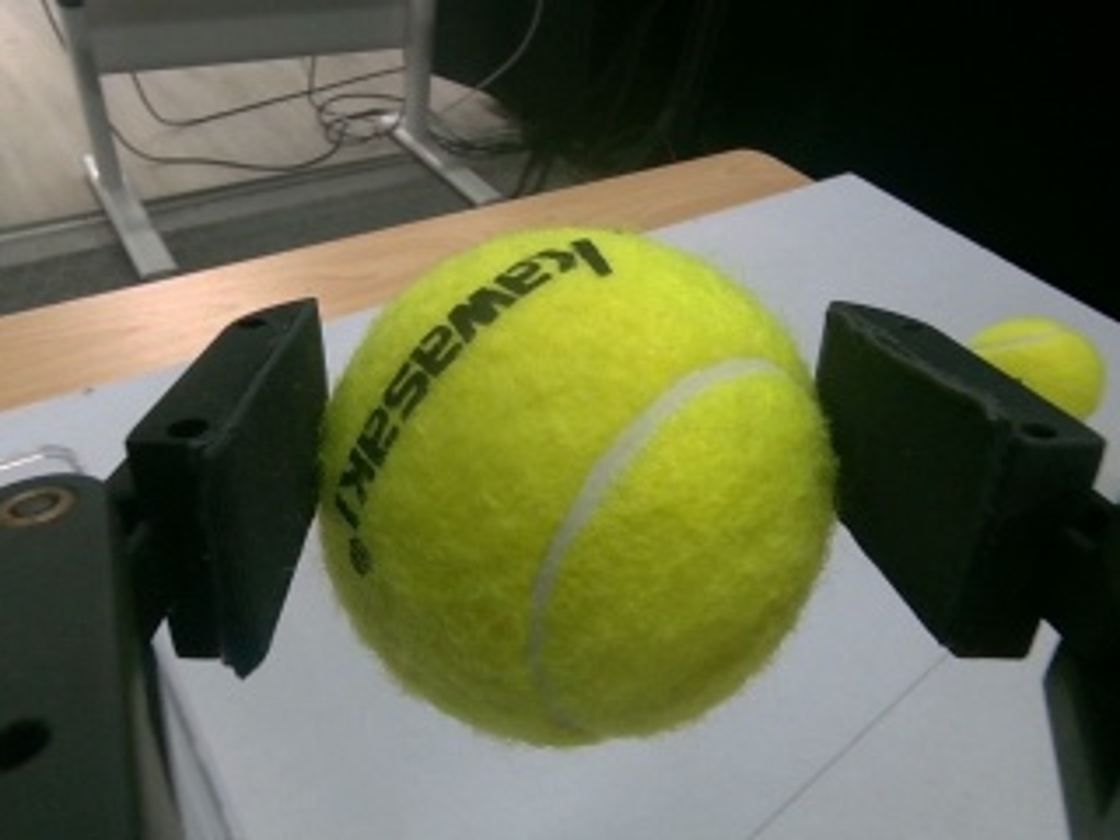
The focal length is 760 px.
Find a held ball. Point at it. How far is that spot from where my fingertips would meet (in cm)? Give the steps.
Where the fingertips would meet: at (554, 387), depth ≈ 10.8 cm
Held ball: at (575, 481), depth ≈ 6.6 cm
Ahead = object depth − fingertip depth = 6.6 − 10.8 = -4.2 cm
Right of the fingertips ≈ 0.0 cm
Down from the fingertips ≈ 1.0 cm
Distance = √(ahead² + right² + down²) = √((-4.2)² + 0.0² + 1.0²) = 4.3 cm
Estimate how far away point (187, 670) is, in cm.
24.9
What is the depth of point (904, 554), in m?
0.087
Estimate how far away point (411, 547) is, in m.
0.070
